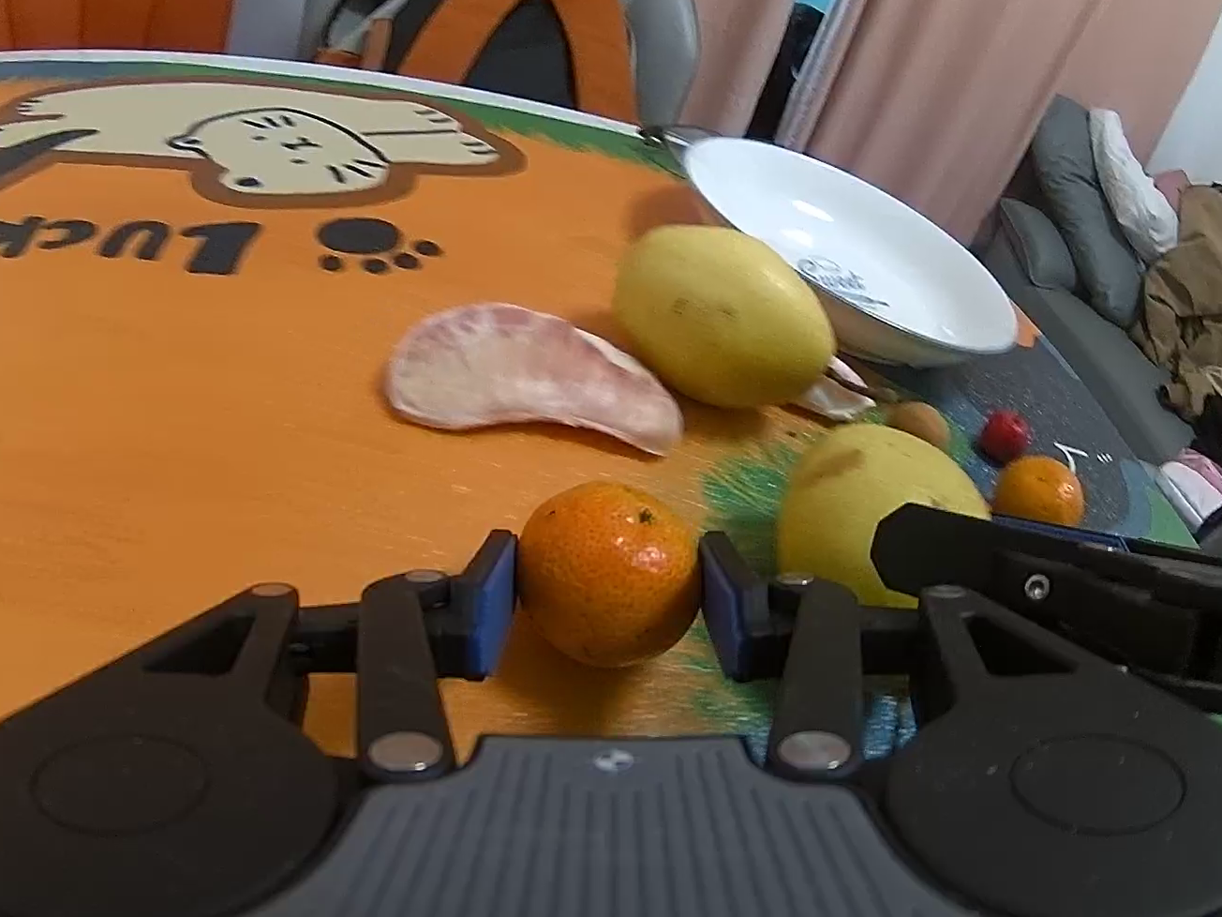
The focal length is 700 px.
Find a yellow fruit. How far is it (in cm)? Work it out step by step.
Location: (713, 308)
Edges: (641, 238), (798, 395)
Span in pixels = sqrt((798 - 641)**2 + (395 - 238)**2) = 222 px
Actual span ~ 7.7 cm
Distance = focal length * actual span / span in pixels = 700 * 7.7 / 222 = 24.3 cm
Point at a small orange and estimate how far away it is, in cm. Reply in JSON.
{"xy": [609, 575], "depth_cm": 12.7}
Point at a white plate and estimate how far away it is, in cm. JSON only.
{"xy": [901, 292], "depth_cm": 39.5}
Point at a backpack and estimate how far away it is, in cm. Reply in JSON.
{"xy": [526, 33], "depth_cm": 67.8}
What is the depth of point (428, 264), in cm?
27.7
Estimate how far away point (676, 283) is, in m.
0.229
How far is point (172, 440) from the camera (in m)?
0.172
